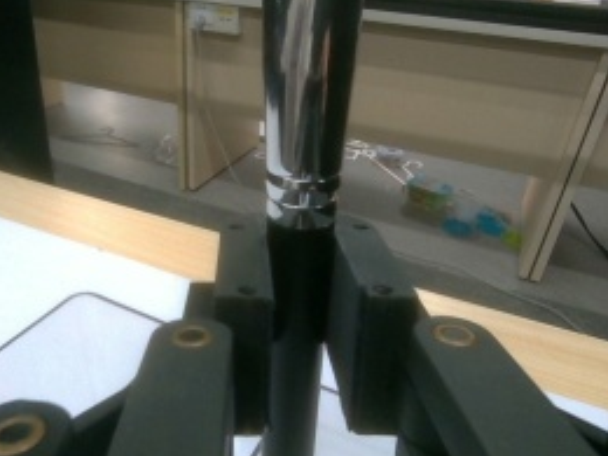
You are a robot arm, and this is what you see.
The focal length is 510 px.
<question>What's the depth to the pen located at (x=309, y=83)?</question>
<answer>0.060 m</answer>
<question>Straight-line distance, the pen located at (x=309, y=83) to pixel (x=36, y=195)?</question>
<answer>0.496 m</answer>
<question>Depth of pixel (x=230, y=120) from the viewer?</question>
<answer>1.819 m</answer>
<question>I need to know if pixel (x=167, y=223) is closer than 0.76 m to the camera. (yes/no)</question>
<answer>yes</answer>
